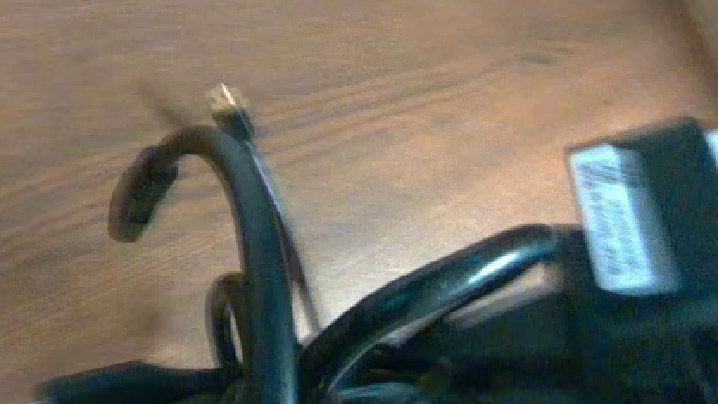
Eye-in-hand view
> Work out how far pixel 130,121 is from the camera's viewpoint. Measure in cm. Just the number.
26.7
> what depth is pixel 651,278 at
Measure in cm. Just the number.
10.5
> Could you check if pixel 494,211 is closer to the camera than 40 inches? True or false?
true
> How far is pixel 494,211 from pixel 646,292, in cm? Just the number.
32.6
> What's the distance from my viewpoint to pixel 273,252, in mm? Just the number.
90
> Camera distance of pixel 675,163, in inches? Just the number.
4.5
